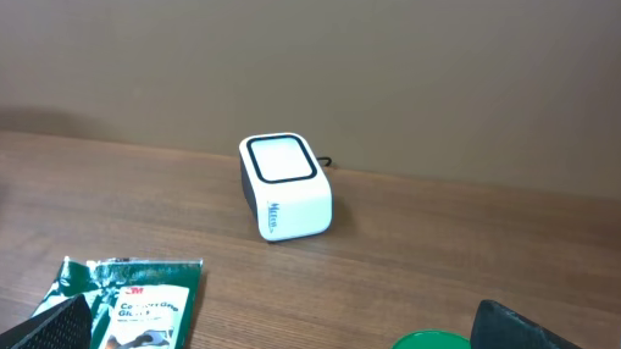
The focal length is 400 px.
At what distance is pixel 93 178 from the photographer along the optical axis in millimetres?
567

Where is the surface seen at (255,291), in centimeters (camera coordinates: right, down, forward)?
(-5.3, 11.1, 37.3)

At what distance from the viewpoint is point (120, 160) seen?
631 mm

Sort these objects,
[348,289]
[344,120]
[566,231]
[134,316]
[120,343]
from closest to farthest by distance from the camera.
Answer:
[120,343]
[134,316]
[348,289]
[566,231]
[344,120]

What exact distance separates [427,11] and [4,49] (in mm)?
726

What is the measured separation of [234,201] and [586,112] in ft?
1.56

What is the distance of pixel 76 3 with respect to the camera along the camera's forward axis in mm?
611

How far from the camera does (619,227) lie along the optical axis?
506 millimetres

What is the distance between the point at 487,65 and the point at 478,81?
0.02 meters

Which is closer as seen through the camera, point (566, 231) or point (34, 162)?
point (566, 231)

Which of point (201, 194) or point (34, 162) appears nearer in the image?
point (201, 194)

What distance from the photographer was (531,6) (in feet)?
1.63

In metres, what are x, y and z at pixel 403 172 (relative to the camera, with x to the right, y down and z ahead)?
(0.142, -0.003, 0.626)

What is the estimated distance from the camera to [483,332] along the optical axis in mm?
93

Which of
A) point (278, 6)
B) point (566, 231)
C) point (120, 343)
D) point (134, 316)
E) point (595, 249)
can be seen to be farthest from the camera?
point (278, 6)

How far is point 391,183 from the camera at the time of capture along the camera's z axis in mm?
590

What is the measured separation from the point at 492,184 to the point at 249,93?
1.285 feet

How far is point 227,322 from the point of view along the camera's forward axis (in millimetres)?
335

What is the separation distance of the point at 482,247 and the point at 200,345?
31.9 cm

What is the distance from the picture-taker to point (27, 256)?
39.6 cm

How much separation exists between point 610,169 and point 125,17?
2.437 feet

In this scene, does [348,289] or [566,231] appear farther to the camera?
[566,231]

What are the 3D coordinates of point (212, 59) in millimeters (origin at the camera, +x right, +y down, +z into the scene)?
(-153, -180, 607)
